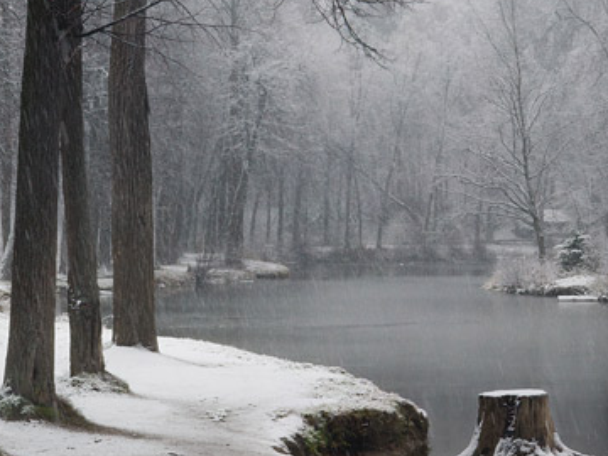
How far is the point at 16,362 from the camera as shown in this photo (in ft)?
31.8

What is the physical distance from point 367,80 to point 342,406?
53.3m

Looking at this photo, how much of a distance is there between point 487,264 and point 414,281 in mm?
12305

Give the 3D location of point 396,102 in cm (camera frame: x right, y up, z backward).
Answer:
(478, 653, -6364)

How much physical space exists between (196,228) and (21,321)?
155 ft

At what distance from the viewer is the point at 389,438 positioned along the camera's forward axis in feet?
38.6

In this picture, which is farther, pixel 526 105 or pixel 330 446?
pixel 526 105

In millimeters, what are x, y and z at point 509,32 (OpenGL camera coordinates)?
(7481, 7111, -44573)

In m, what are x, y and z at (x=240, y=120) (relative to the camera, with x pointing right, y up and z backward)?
(-2.39, 4.06, -46.52)

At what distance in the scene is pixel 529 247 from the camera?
5947cm

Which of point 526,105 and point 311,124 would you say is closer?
point 526,105

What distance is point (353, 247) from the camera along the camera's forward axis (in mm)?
60696

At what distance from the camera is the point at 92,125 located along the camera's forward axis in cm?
3394

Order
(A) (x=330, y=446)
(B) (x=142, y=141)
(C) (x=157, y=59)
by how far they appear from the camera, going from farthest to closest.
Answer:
(C) (x=157, y=59)
(B) (x=142, y=141)
(A) (x=330, y=446)

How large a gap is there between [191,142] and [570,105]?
17405mm

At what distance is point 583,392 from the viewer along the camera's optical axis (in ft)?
54.0

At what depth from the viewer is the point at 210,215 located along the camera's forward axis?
4798 centimetres

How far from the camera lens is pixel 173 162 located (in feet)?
136

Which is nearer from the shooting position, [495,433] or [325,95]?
[495,433]

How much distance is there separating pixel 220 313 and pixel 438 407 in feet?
48.0

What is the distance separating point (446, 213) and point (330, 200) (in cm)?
811

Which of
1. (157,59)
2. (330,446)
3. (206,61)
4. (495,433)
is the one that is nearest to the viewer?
(495,433)

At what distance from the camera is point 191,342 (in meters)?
17.0
